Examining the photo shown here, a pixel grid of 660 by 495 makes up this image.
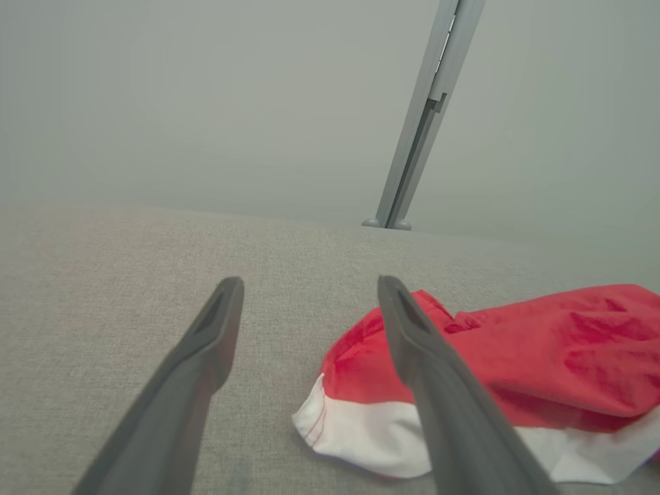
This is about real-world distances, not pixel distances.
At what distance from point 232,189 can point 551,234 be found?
0.71 metres

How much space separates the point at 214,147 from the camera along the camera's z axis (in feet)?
1.98

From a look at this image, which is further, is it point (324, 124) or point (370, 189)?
point (370, 189)

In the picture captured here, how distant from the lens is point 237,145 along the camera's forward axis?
607 mm

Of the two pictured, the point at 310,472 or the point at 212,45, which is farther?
the point at 212,45

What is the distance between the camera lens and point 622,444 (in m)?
0.16

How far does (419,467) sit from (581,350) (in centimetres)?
11.1

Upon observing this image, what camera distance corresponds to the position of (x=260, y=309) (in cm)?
23.0

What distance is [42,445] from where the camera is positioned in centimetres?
13.4

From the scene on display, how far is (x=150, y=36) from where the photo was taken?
0.51 m

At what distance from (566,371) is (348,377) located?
113 mm

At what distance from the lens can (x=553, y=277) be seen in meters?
0.36

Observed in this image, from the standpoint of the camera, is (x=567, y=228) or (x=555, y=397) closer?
(x=555, y=397)

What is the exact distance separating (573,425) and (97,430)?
0.23 meters

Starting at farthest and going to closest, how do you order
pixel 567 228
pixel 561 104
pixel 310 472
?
pixel 567 228 → pixel 561 104 → pixel 310 472

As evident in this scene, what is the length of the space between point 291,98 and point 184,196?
27.0 centimetres

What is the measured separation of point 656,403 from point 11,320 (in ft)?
1.16

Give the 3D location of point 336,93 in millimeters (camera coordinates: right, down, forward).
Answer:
(12, -260, 584)

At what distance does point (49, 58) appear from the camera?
0.50 meters

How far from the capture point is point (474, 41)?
574 mm

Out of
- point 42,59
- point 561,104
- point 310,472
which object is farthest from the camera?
point 561,104

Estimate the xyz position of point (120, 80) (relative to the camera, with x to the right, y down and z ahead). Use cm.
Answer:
(-33.4, -26.8, 53.0)

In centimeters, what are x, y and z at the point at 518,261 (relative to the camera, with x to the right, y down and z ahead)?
(21.0, 1.6, 38.2)
